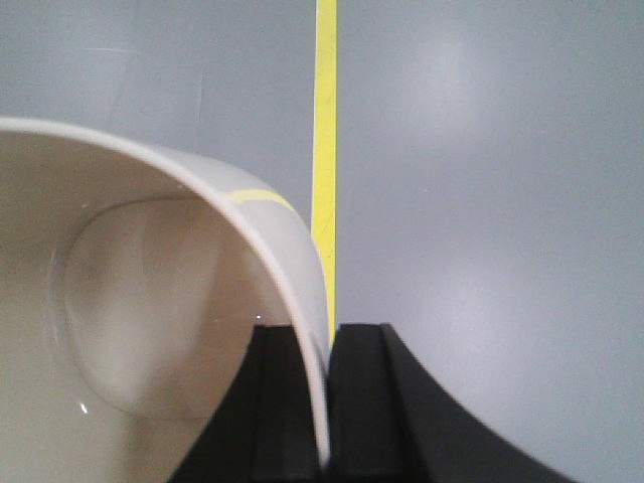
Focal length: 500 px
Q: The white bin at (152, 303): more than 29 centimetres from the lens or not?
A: no
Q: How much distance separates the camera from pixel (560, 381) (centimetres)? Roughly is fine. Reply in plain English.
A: The distance between the lens and pixel (560, 381) is 107 centimetres.
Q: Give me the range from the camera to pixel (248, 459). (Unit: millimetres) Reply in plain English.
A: Pixel (248, 459) appears at a camera distance of 71 millimetres.
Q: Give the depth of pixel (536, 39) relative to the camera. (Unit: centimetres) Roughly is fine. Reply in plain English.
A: From the viewpoint of this photo, pixel (536, 39) is 131 centimetres away.
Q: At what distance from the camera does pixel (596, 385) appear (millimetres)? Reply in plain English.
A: From the viewpoint of this photo, pixel (596, 385) is 1067 millimetres away.
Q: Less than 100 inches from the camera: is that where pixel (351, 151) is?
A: yes
